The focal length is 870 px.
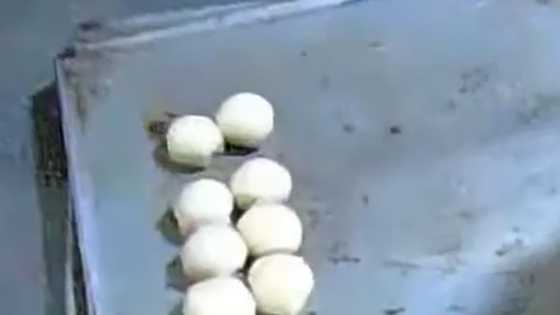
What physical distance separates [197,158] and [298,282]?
12.6 cm

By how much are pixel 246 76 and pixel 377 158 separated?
4.73 inches

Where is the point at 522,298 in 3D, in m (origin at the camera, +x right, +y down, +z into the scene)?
(0.148, 0.086, 0.515)

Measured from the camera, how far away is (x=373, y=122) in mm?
615

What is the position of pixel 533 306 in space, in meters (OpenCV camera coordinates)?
(0.153, 0.090, 0.511)

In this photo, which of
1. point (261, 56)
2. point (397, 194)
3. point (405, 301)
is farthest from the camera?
point (261, 56)

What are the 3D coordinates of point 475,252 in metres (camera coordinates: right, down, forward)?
(0.124, 0.060, 0.540)

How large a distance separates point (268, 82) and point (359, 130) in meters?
0.08

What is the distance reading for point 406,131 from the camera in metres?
0.61

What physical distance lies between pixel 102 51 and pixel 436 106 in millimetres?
249

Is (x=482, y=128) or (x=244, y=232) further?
(x=482, y=128)

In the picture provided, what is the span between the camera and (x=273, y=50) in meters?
0.66

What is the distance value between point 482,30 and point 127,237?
30.6 centimetres

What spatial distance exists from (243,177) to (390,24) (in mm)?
195

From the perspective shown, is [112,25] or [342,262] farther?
[112,25]

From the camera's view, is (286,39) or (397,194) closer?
(397,194)

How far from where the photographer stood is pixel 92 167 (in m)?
0.60

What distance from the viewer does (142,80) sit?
647 mm

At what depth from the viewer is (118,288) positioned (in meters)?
0.54

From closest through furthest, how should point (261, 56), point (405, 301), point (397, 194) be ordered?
1. point (405, 301)
2. point (397, 194)
3. point (261, 56)

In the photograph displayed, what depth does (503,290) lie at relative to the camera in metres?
0.52

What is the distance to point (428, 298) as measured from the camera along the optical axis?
52.2 cm

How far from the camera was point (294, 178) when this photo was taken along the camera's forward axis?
0.58m
